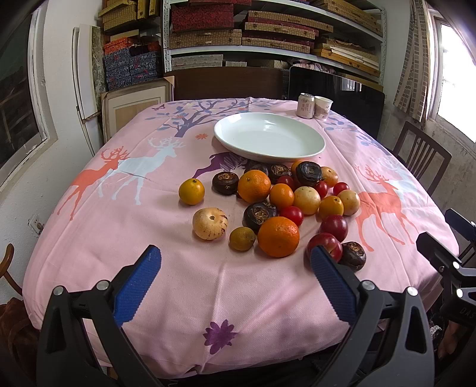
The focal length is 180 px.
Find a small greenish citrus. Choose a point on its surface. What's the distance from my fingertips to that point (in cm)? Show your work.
Where the fingertips would meet: at (234, 243), depth: about 13.1 cm
Small greenish citrus: at (242, 238), depth: about 19.8 cm
Forward = object depth - fingertip depth = 19.8 - 13.1 = 6.7 cm
Right of the fingertips: about 0.8 cm
Down from the fingertips: about 1.2 cm
Distance = sqrt(forward^2 + right^2 + down^2) = sqrt(6.7^2 + 0.8^2 + 1.2^2) = 6.9 cm
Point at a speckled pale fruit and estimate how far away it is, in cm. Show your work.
Position in the image: (210, 223)
Edges: (192, 224), (228, 224)
Size in the image = 228 - 192 = 36 px
Real size: about 4.1 cm
Depth = focal length * real size / size in the image = 180 * 4.1 / 36 = 20.5 cm
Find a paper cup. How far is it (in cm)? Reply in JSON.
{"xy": [323, 107], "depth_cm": 56.3}
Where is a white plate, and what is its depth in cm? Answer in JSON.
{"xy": [269, 138], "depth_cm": 42.4}
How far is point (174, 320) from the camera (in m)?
0.13
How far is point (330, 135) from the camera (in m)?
0.49
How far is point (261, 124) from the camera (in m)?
0.48
